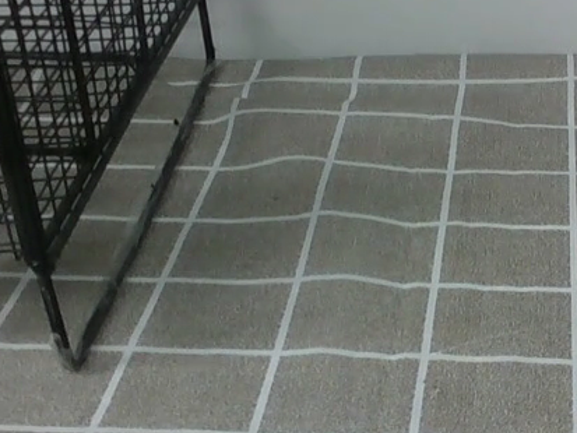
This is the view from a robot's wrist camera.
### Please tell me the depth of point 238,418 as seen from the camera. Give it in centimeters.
39.0

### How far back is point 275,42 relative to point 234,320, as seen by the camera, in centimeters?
17.3

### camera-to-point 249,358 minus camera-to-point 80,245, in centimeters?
-6.3

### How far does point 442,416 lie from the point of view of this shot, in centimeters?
38.3

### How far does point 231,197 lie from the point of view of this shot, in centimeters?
50.0

